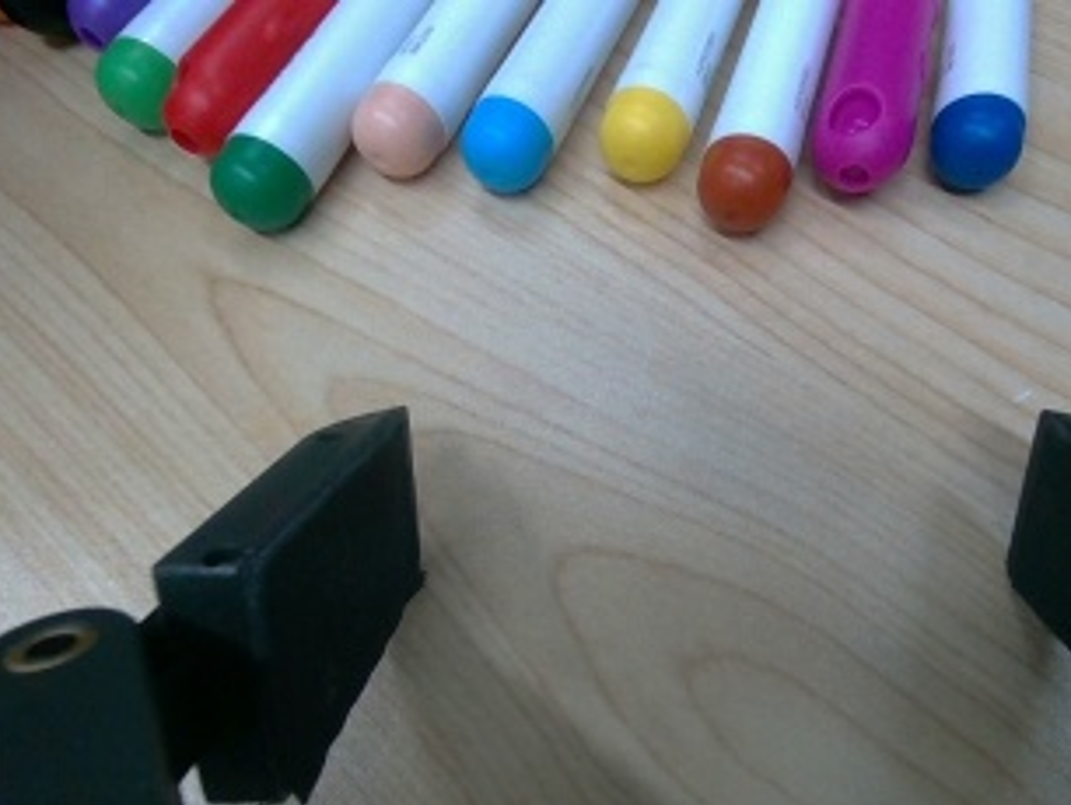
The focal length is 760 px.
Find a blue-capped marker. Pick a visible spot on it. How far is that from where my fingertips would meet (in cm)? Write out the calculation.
Where the fingertips would meet: pixel (699, 463), depth ≈ 11.2 cm
Blue-capped marker: pixel (978, 131), depth ≈ 12.3 cm
Ahead = object depth − fingertip depth = 12.3 − 11.2 = 1.1 cm
Right of the fingertips ≈ 4.6 cm
Down from the fingertips ≈ -5.3 cm
Distance = √(ahead² + right² + down²) = √(1.1² + 4.6² + (-5.3)²) = 7.1 cm
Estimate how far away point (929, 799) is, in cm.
8.9
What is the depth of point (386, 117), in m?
0.125
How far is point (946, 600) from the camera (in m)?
0.100
